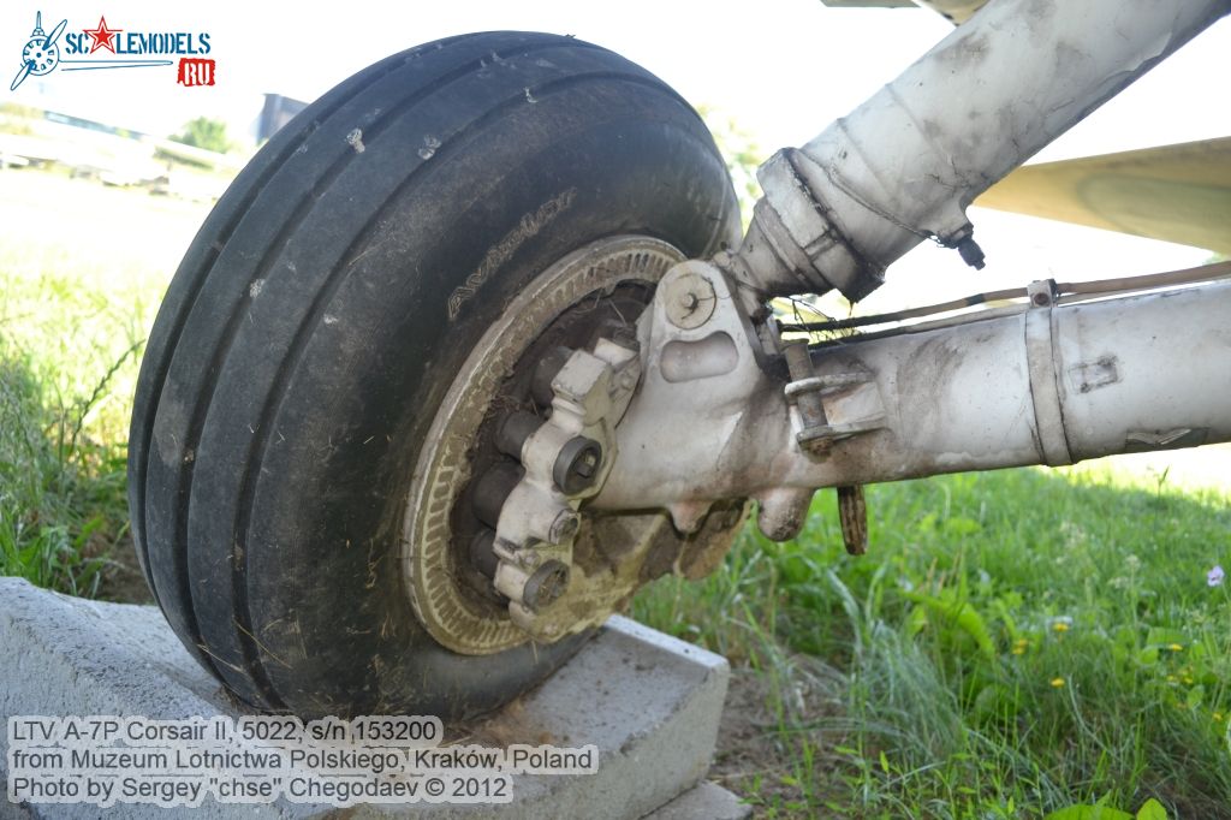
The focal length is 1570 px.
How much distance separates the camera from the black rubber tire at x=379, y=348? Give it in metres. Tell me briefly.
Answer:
Somewhere near 1.39 metres.
